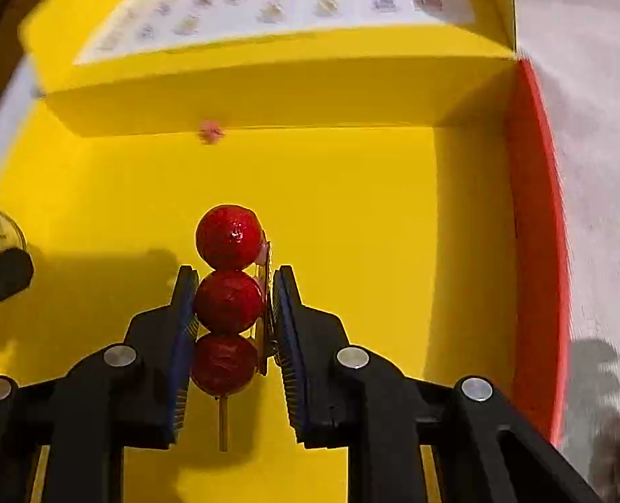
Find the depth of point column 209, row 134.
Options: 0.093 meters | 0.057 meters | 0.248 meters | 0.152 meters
0.248 meters
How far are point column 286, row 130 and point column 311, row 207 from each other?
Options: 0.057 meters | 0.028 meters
0.057 meters
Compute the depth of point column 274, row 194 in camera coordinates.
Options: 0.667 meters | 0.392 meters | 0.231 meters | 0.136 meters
0.231 meters
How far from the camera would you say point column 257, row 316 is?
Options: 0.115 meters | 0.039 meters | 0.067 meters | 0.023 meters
0.115 meters
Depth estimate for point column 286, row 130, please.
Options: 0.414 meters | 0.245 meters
0.245 meters
